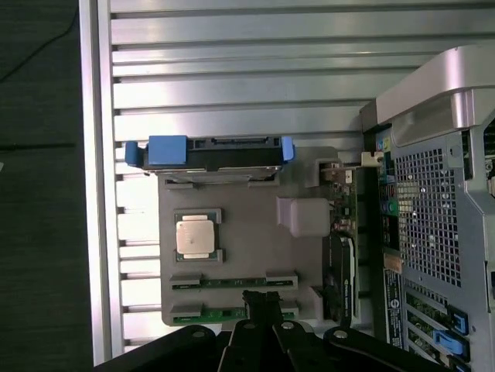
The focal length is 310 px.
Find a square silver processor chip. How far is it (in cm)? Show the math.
Position in the image: (195, 237)
Endpoints: (195, 215), (195, 258)
Apparent size = 258 - 215 = 43 px
Actual size ≈ 5.0 cm
Depth = focal length × actual size / apparent size = 310 × 5.0 / 43 = 36.0 cm
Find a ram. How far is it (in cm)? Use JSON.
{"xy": [205, 315], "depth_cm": 34.7}
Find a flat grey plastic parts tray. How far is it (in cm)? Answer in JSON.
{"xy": [248, 232], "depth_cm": 36.4}
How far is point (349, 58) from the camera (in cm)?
38.0
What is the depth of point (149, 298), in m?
0.365
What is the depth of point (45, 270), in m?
1.176
